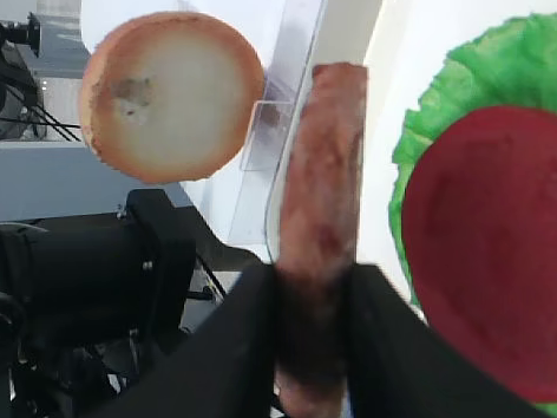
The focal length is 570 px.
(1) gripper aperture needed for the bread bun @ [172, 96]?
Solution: 3.5 in
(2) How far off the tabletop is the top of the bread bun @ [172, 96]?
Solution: 3.8 in
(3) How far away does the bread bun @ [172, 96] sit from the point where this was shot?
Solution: 11.4 in
